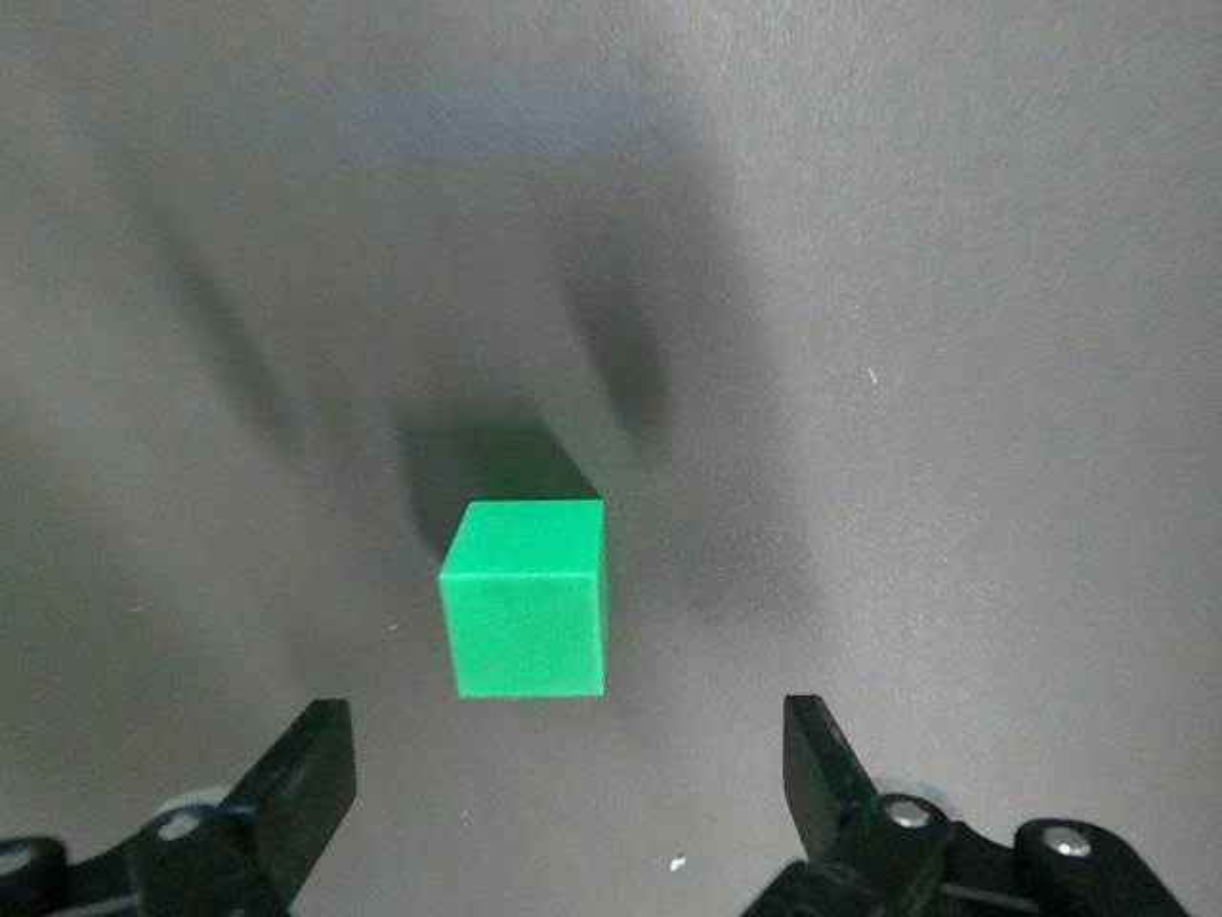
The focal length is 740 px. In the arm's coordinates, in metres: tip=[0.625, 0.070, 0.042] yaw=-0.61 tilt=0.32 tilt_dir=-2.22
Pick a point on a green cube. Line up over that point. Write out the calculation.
Green cube: at (526, 598)
Going straight down, the gripper lands at: (574, 700)
Gap right in the image ≈ -0.011 m
Gap up in the image ≈ 0.029 m
Image right, in the arm's axes = (cos(yaw), sin(yaw)) = (cos(-0.61), sin(-0.61)) = (0.820, -0.573)
Image up, in the arm's axes = (-sin(yaw), cos(yaw)) = (0.573, 0.820)
Move = gap right × image right + gap up × image up = -0.011 × (0.820, -0.573) + 0.029 × (0.573, 0.820) = (0.008, 0.030) m
Goal = tip + move = (0.625, 0.070) + (0.008, 0.030) = (0.633, 0.100) m
Distance to move = √(0.008² + 0.030²) = 0.031 m
Lined up to begin with (within 0.02 m)? 0.031 ≥ 0.02, so no
